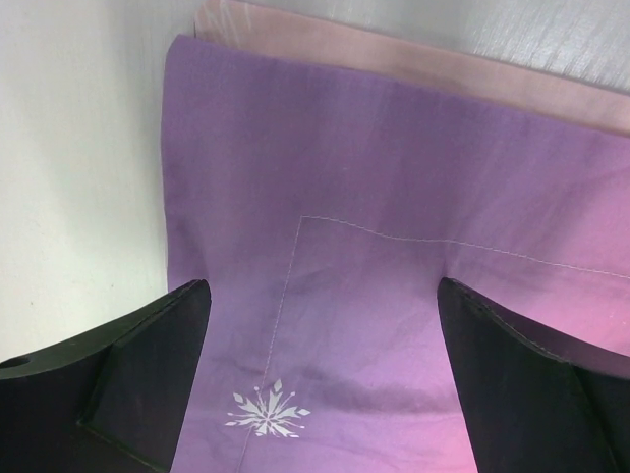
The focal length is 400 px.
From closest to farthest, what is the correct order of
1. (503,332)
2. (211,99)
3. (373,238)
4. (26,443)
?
1. (26,443)
2. (503,332)
3. (211,99)
4. (373,238)

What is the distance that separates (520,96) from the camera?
4.35 inches

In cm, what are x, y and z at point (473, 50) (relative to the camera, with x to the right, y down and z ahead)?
(4.3, -5.0, 10.6)

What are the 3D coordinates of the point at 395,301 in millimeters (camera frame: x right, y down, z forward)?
(32, 25, 156)

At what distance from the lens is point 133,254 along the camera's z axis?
16.0 centimetres

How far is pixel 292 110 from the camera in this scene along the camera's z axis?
119 millimetres

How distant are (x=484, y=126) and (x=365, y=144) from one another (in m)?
0.035

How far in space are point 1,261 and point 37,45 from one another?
0.101 metres

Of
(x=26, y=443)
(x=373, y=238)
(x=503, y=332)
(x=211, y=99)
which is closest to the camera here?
(x=26, y=443)

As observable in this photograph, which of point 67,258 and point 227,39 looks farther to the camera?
point 67,258

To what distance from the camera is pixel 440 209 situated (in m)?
0.132

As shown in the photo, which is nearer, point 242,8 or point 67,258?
point 242,8

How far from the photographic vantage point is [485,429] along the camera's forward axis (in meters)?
0.104

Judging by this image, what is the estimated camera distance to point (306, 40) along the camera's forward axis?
0.356 ft

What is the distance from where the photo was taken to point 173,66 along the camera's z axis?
0.116 metres

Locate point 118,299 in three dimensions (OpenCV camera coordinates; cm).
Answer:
(-8.7, 2.8, 17.6)

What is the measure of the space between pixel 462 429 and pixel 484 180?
0.136 meters

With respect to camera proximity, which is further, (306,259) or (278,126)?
(306,259)

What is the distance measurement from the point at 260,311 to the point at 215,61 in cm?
9.7

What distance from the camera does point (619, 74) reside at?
0.344 ft

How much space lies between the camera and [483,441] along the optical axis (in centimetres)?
10.6

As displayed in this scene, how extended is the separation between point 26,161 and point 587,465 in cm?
17.9

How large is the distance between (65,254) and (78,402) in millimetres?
113
